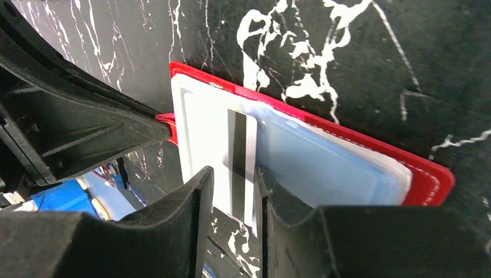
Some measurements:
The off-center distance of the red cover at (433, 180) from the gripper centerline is 7.3cm right.
